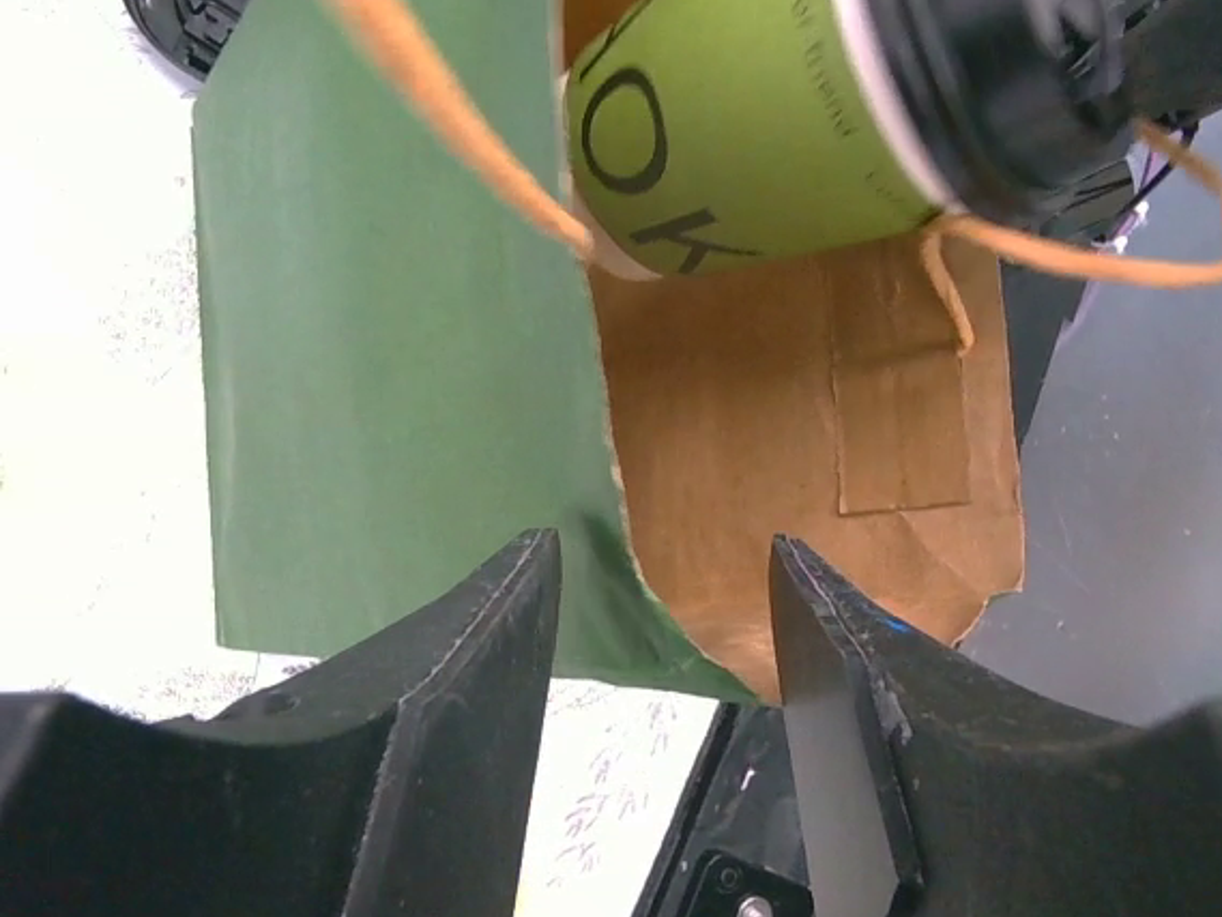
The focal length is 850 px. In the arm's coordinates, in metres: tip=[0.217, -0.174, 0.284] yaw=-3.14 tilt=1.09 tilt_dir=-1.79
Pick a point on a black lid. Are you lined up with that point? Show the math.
Black lid: at (999, 37)
Where the gripper would land, going straight down: (445, 579)
Offset right in the picture: about 0.038 m
Offset up in the picture: about 0.081 m
Picture right, in the arm's axes = (cos(yaw), sin(yaw)) = (cos(-3.14), sin(-3.14)) = (-1.000, -0.002)
Picture up, in the arm's axes = (-sin(yaw), cos(yaw)) = (0.002, -1.000)
Move = offset right * picture right + offset up * picture up = 0.038 * (-1.000, -0.002) + 0.081 * (0.002, -1.000) = (-0.038, -0.081) m
New position = tip + move = (0.217, -0.174) + (-0.038, -0.081) = (0.179, -0.255) m
Length of the move = sqrt((-0.038)^2 + (-0.081)^2) = 0.089 m
Lined up (within 0.02 m)? 0.089 >= 0.02, so no
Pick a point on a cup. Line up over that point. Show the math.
Cup: at (819, 89)
Where the gripper would land, going straight down: (445, 579)
Offset right in the picture: about 0.020 m
Offset up in the picture: about 0.082 m
Picture right, in the arm's axes = (cos(yaw), sin(yaw)) = (cos(-3.14), sin(-3.14)) = (-1.000, -0.002)
Picture up, in the arm's axes = (-sin(yaw), cos(yaw)) = (0.002, -1.000)
Move = offset right * picture right + offset up * picture up = 0.020 * (-1.000, -0.002) + 0.082 * (0.002, -1.000) = (-0.020, -0.082) m
New position = tip + move = (0.217, -0.174) + (-0.020, -0.082) = (0.197, -0.256) m
Length of the move = sqrt((-0.020)^2 + (-0.082)^2) = 0.084 m
Lined up to begin with (within 0.02 m)? 0.084 >= 0.02, so no
